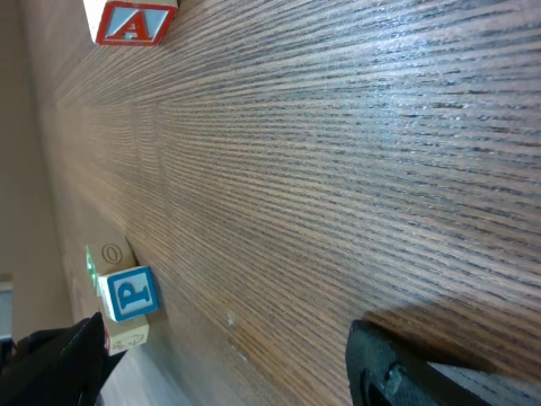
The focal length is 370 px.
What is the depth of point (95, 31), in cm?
14.8
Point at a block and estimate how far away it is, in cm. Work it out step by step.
Pixel: (126, 23)
Edge pixels: (88, 23), (169, 23)
Apparent size = 169 - 88 = 81 px
Physical size: about 3.3 cm
Distance from the camera = focal length * physical size / apparent size = 370 * 3.3 / 81 = 15.1 cm
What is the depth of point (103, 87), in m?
0.258
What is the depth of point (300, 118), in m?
0.098
